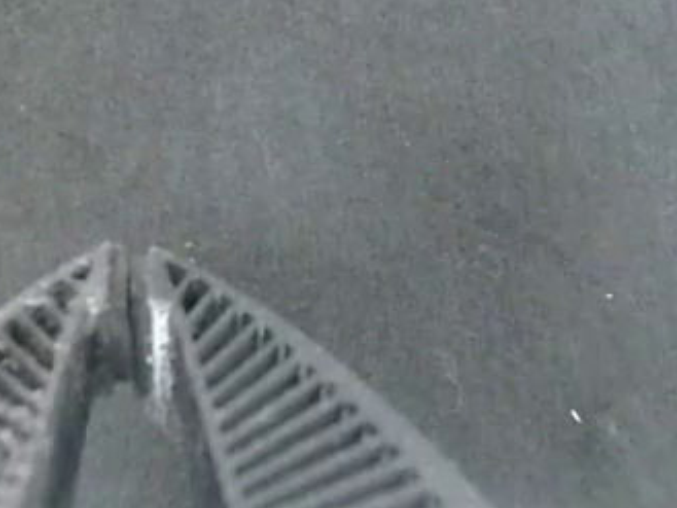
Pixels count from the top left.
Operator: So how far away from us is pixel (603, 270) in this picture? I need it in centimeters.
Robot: Close to 20.3 cm.
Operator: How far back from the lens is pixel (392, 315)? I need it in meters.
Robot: Roughly 0.183 m from the viewpoint.
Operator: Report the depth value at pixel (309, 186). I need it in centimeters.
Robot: Pixel (309, 186) sits about 18.3 cm away.
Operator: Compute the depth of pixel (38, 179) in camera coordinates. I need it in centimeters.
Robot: Roughly 16.3 cm.
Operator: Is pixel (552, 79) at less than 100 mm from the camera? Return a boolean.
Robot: false
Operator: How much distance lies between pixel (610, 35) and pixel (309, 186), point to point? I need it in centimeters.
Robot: Around 8.6 cm.
